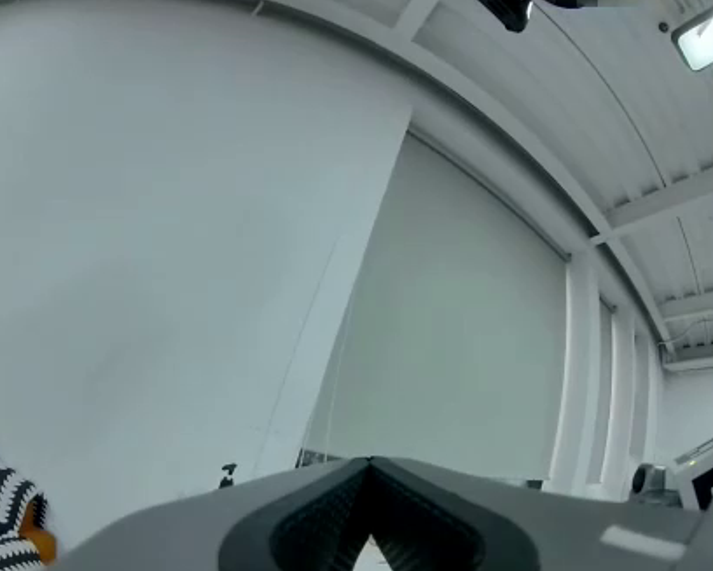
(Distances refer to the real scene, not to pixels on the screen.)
how far away is pixel (x=238, y=453) from pixel (x=362, y=224)
Answer:
29.0 inches
Of pixel (x=397, y=121) and pixel (x=537, y=337), which is a longer way from the camera?
Answer:
pixel (x=537, y=337)
How far is pixel (x=238, y=453) from where the picture was taken?
Answer:
20.2 inches
Which is at a greater distance from the camera, pixel (x=512, y=247) or pixel (x=525, y=379)?
Answer:
pixel (x=512, y=247)
please estimate depth for pixel (x=179, y=142)
Answer:
27.5 inches
